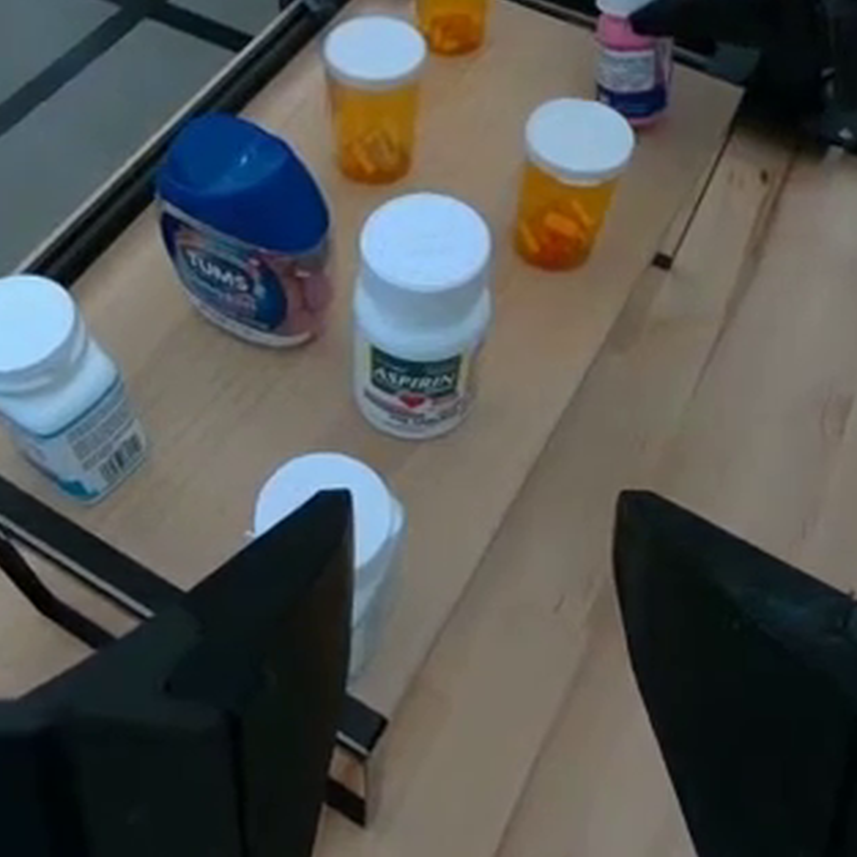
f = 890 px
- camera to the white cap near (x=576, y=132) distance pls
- 36.5 cm.
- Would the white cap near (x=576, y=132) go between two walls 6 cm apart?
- Yes.
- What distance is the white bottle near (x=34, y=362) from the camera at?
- 27.6 cm.
